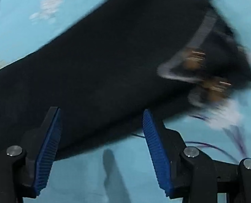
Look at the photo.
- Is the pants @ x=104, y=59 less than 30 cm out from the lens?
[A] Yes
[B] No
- A
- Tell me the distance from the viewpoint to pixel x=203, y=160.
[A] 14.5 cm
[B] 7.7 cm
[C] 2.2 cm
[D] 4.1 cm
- B
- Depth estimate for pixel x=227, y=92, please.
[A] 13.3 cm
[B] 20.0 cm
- A
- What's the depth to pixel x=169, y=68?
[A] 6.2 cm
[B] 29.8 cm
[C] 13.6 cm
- C
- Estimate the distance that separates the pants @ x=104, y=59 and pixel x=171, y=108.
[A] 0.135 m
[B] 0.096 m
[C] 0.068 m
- C
